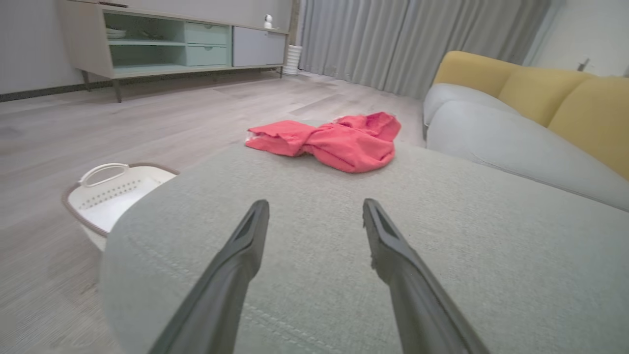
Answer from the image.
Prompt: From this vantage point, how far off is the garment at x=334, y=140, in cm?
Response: 33.6 cm

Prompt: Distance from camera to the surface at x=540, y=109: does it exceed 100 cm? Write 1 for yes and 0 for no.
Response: 1

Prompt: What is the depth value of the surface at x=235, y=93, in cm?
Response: 199.5 cm

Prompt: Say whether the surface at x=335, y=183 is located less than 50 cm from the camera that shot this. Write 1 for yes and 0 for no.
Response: 1

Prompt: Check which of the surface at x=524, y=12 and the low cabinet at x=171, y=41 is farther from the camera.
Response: the surface at x=524, y=12

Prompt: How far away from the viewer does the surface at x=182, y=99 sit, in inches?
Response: 64.9 in

